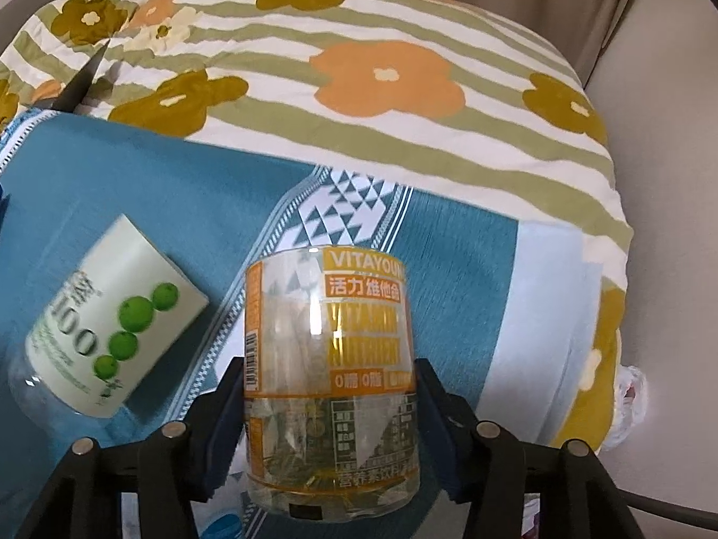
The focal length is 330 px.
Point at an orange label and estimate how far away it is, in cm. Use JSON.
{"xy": [329, 373], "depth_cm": 8.4}
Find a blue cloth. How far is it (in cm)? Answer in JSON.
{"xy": [199, 197], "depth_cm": 19.3}
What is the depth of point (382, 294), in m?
0.10
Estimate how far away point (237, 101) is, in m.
0.48
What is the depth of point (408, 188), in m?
0.20
